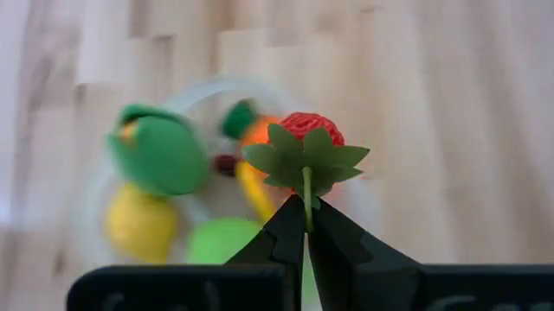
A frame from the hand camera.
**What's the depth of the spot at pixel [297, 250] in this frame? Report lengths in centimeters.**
roughly 6.4 centimeters

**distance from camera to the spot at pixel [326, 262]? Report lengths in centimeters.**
roughly 7.5 centimeters

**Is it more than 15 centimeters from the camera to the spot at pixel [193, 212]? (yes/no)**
yes

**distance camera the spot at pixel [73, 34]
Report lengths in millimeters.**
roughly 298 millimeters

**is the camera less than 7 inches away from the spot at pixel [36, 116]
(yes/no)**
no

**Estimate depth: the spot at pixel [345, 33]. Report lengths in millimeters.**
roughly 296 millimeters

